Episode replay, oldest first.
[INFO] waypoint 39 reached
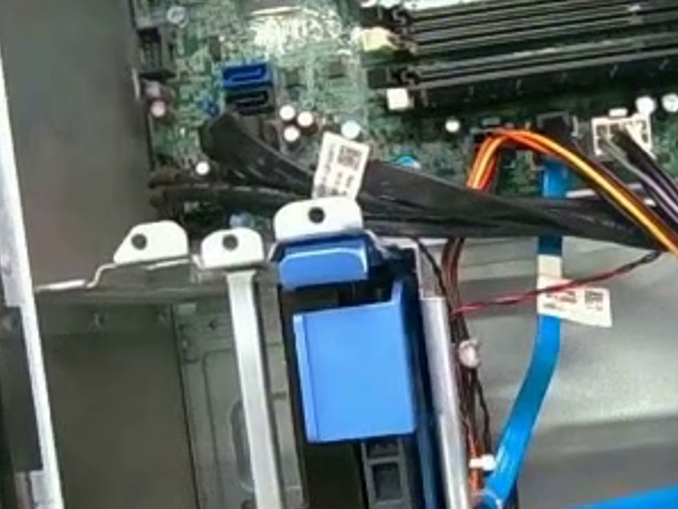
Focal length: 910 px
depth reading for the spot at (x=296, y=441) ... 0.185 m
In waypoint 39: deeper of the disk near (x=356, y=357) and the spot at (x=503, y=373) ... the spot at (x=503, y=373)
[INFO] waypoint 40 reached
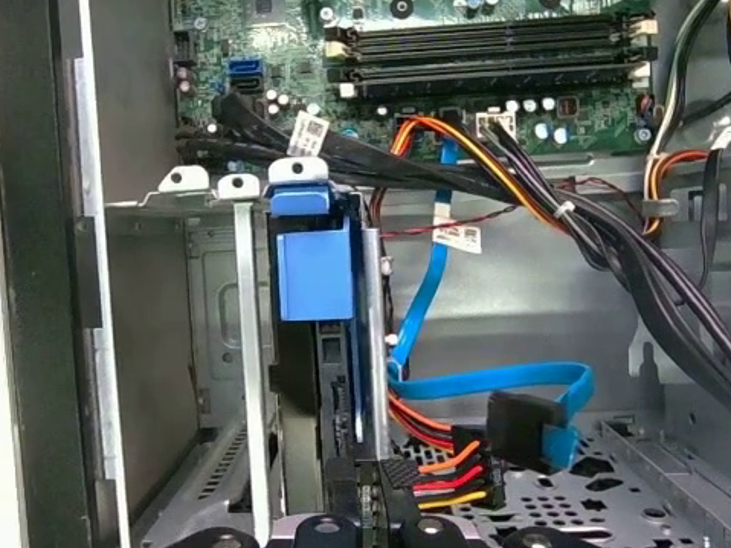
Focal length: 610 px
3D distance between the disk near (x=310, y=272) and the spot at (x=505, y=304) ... 0.187 m
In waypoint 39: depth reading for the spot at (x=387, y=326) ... 0.179 m
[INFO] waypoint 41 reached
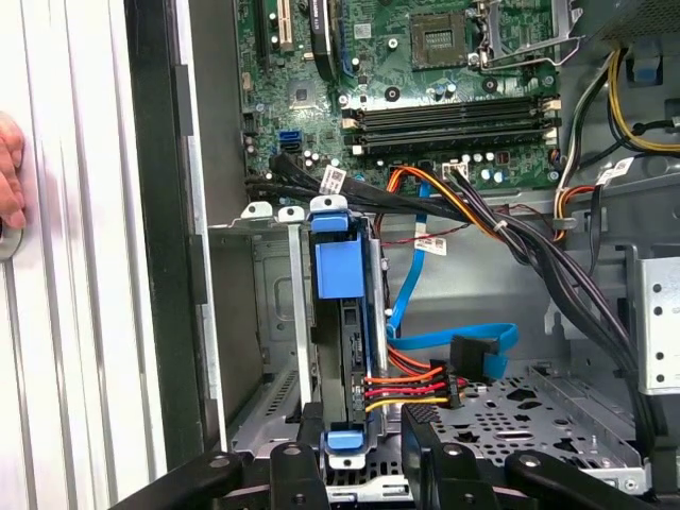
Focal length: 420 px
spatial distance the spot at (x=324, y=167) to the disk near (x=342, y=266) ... 0.159 m
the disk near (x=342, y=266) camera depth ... 0.199 m
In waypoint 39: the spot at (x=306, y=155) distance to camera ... 0.327 m
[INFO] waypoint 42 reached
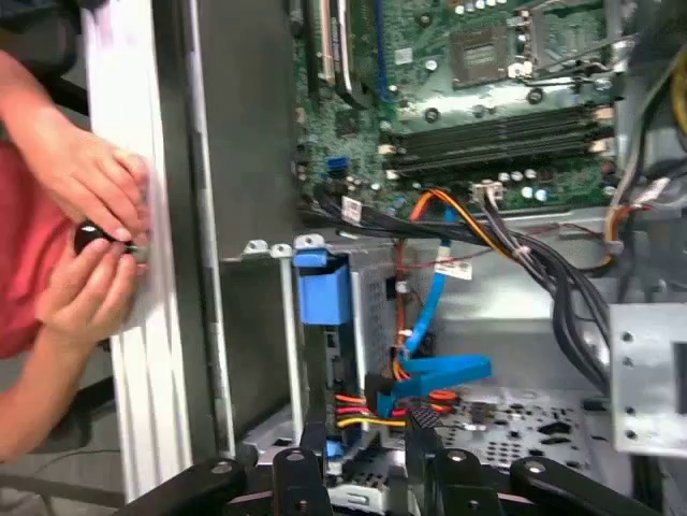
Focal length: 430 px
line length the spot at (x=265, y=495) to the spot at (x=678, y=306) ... 0.172 m
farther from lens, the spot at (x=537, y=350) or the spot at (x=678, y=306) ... the spot at (x=537, y=350)
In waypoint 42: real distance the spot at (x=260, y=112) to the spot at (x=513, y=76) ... 0.202 m
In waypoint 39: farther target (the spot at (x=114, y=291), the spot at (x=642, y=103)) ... the spot at (x=642, y=103)
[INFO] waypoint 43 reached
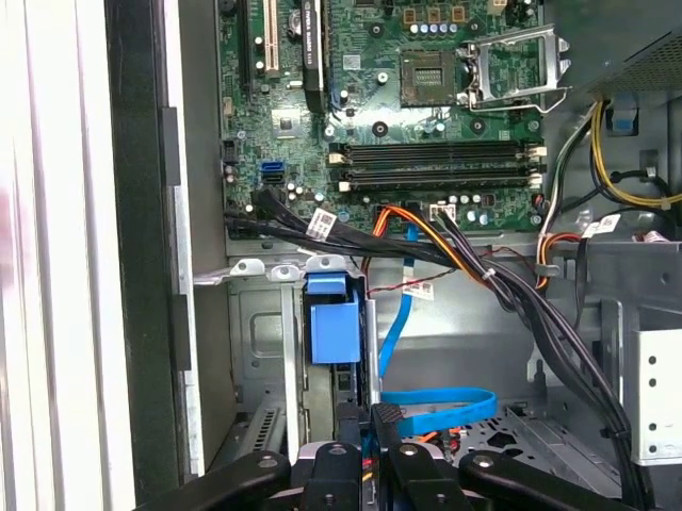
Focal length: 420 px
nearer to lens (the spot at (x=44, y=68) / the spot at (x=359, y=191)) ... the spot at (x=44, y=68)
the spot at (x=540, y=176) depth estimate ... 0.308 m
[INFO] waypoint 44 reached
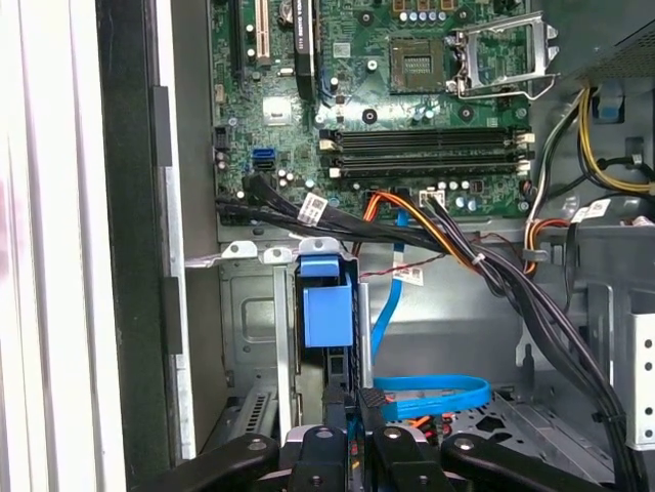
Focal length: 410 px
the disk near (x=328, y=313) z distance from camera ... 0.178 m
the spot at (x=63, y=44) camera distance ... 0.157 m
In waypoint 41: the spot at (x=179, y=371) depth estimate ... 0.190 m
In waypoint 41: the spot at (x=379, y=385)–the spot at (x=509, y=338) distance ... 0.067 m
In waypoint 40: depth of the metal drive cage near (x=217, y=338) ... 0.338 m
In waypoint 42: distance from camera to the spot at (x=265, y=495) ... 0.101 m
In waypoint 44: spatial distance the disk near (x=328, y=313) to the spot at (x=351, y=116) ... 0.191 m
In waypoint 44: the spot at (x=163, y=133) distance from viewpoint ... 0.163 m
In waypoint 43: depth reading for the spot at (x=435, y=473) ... 0.102 m
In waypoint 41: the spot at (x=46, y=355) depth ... 0.385 m
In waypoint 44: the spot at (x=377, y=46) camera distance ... 0.314 m
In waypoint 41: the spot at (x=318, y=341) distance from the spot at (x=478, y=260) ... 0.195 m
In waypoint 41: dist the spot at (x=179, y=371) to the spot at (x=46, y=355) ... 0.279 m
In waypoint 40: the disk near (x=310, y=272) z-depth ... 0.179 m
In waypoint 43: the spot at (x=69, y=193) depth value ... 0.169 m
